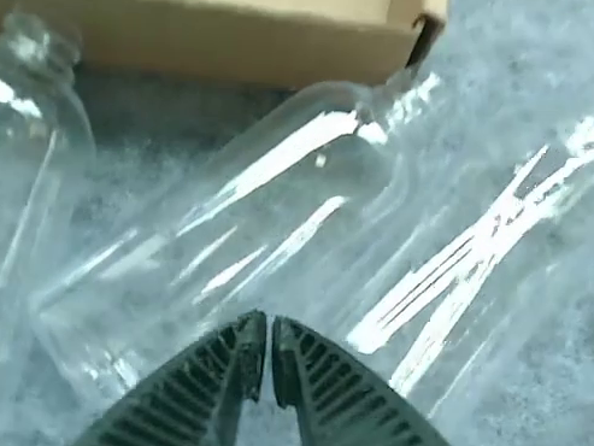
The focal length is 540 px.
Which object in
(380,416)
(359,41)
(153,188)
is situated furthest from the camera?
(153,188)

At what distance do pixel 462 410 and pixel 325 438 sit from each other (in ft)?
0.229

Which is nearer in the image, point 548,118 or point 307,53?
point 307,53

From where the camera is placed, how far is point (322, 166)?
0.162 meters

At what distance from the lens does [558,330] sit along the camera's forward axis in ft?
0.498

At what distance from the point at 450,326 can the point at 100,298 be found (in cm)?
9.7

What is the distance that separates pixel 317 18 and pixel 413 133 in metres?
0.052

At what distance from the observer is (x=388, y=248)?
156 millimetres

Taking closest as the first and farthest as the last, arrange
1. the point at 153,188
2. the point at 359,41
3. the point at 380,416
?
the point at 380,416 → the point at 359,41 → the point at 153,188

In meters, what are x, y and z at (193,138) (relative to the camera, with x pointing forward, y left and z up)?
(0.164, 0.031, 0.025)

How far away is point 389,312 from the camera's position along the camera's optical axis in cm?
15.1

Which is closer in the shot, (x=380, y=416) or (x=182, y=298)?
(x=380, y=416)

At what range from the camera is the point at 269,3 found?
175 millimetres

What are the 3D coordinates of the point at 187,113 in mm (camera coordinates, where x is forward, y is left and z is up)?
(166, 33, 33)

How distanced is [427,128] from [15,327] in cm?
13.0

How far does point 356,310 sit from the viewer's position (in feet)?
0.496

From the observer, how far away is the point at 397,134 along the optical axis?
16.6 centimetres

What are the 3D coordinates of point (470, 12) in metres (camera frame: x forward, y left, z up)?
(0.179, -0.057, 0.069)

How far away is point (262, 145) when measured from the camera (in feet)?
0.538

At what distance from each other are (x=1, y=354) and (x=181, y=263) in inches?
2.01

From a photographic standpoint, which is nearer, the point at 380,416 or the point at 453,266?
the point at 380,416

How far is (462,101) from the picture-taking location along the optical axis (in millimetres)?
170

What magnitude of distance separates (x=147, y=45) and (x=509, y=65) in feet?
0.366
